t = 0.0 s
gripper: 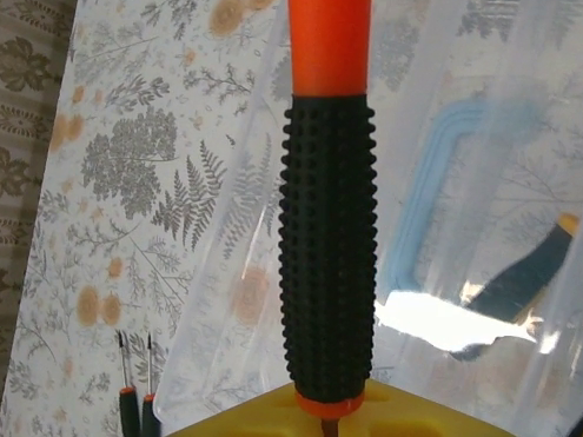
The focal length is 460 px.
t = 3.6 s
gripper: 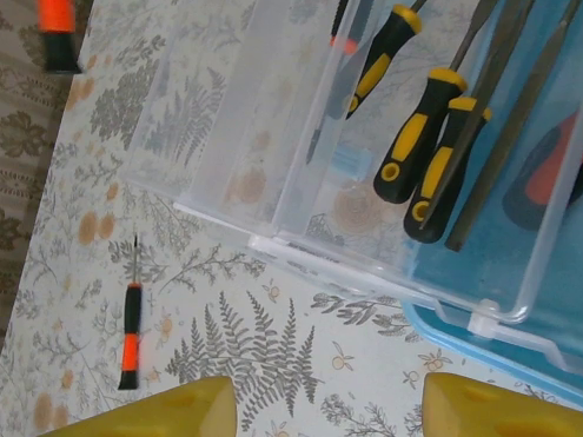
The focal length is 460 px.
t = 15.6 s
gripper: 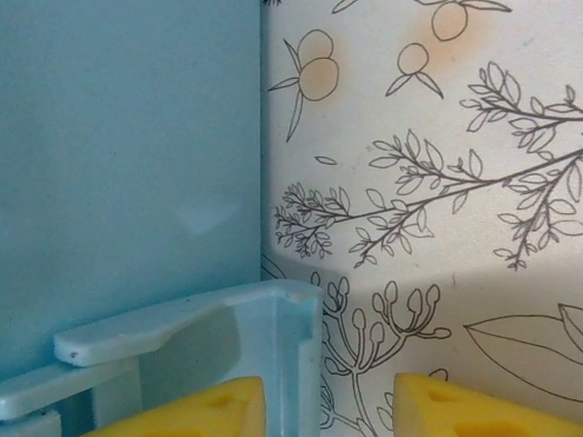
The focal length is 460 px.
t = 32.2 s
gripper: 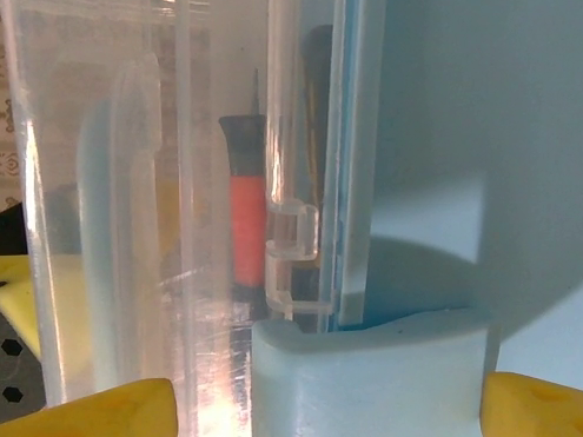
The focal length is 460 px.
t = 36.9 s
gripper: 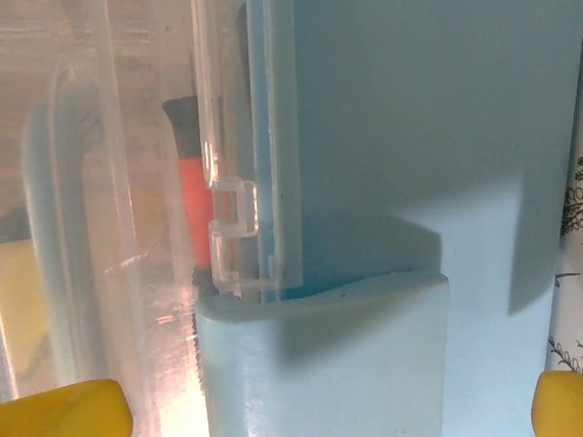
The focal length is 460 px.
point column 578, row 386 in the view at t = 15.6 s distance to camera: 0.07 metres
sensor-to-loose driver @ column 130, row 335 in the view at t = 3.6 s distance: 0.43 metres
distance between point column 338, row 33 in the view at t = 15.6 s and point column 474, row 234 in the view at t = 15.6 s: 0.05 metres
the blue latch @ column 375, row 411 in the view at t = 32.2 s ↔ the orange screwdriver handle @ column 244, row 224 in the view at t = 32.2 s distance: 0.04 metres
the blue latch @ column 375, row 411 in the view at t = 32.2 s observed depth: 0.08 metres
